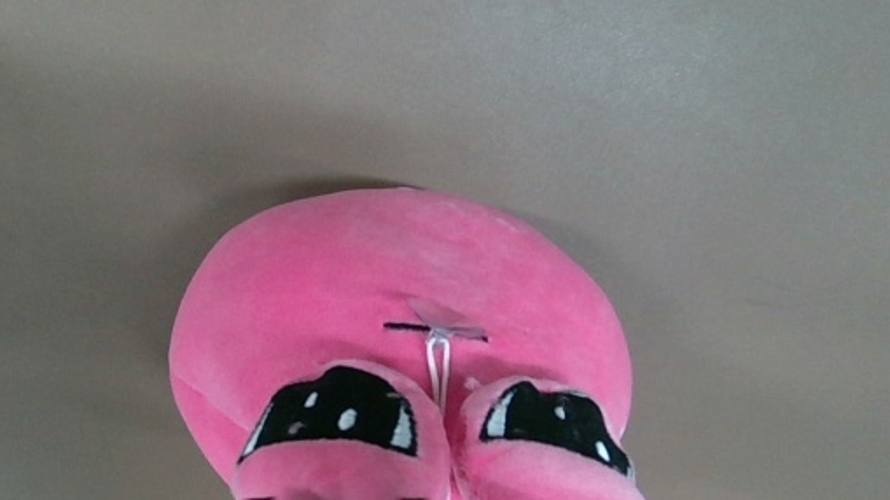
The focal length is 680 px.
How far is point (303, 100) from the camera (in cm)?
31.4
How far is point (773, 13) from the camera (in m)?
0.295
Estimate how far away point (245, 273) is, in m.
0.231
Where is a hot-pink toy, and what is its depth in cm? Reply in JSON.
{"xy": [382, 348], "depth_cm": 20.5}
